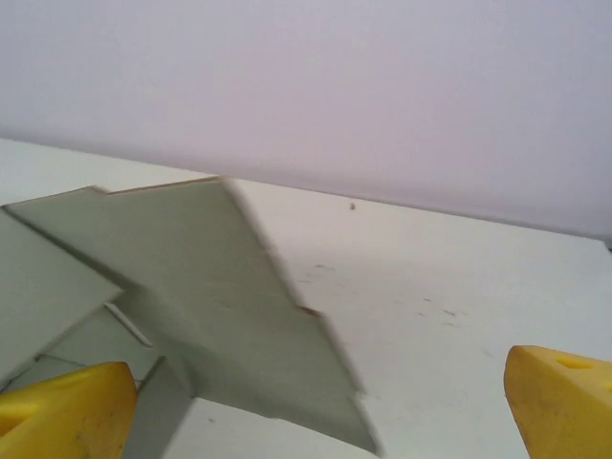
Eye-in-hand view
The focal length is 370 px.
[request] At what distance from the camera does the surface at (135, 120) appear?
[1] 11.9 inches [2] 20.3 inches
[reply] [2]
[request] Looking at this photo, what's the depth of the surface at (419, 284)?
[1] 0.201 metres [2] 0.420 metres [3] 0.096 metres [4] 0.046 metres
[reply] [2]
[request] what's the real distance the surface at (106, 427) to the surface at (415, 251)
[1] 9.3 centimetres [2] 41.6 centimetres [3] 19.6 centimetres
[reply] [2]
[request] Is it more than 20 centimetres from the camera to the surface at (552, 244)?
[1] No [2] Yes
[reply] [2]
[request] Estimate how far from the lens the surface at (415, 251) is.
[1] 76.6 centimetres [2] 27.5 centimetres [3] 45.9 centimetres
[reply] [3]
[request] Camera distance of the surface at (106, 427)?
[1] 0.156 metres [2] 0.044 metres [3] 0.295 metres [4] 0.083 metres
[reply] [4]
